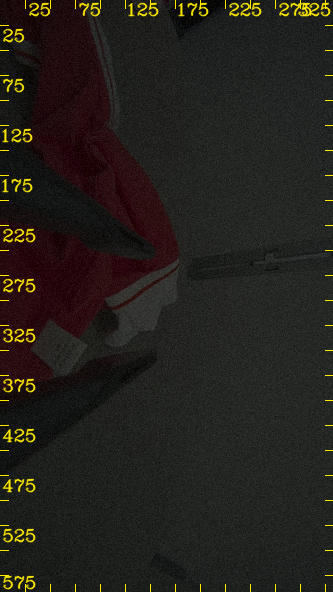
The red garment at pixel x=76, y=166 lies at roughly 16.7 cm from the camera.
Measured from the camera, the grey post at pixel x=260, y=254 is 67.4 cm away.
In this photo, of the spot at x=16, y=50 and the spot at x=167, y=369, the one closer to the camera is the spot at x=16, y=50.
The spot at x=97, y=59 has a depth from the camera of 16.0 cm.
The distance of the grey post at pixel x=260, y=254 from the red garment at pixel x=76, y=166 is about 61.4 cm.
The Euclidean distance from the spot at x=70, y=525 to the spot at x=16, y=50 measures 42.2 cm.
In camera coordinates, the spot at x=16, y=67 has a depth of 18.0 cm.
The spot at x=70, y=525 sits 20.3 cm from the camera.
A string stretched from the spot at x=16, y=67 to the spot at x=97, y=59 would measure 8.1 cm.
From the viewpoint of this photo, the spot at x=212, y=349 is 71.7 cm away.
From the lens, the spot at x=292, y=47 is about 68.0 cm away.
